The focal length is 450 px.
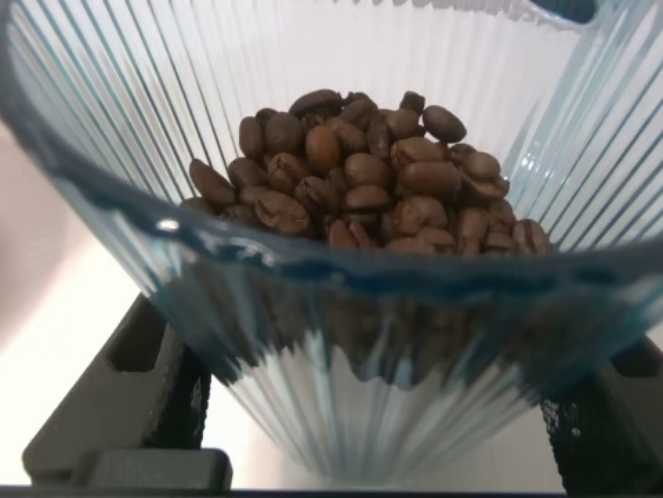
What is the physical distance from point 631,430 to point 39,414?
16.3 cm

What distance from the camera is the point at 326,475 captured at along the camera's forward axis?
0.423 ft

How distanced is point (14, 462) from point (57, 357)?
34mm

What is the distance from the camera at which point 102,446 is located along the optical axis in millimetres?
65

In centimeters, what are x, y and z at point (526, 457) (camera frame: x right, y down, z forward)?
(6.2, 6.6, 14.1)

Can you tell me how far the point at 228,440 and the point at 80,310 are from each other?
0.076 meters

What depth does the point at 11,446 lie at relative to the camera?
0.456 ft

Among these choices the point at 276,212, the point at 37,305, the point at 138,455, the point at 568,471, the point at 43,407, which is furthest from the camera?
the point at 37,305

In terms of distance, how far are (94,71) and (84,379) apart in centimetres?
6.0

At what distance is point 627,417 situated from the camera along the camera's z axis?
7.0 centimetres

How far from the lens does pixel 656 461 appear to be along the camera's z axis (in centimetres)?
6.4

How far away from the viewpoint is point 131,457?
0.063 meters

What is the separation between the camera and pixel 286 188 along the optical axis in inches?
4.32

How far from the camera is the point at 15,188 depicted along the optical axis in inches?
7.87

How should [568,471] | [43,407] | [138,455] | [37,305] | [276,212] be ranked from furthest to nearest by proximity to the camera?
[37,305]
[43,407]
[276,212]
[568,471]
[138,455]

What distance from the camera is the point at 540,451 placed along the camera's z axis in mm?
142

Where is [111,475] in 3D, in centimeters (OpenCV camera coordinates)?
(-3.0, 3.1, 6.1)

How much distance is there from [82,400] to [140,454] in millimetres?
16

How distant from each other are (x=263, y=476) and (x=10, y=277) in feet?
0.413

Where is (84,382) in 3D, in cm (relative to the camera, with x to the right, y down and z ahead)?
(-4.1, 2.2, 7.5)

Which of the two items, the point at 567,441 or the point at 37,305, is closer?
the point at 567,441

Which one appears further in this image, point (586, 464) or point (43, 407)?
point (43, 407)
